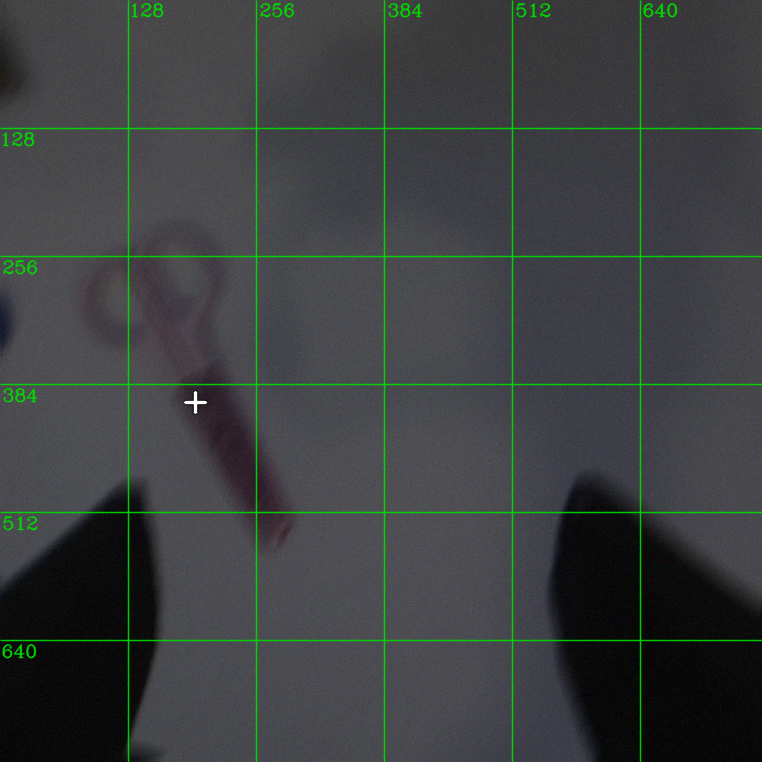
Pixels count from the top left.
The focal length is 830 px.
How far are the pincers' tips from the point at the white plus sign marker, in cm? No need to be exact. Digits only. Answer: 20
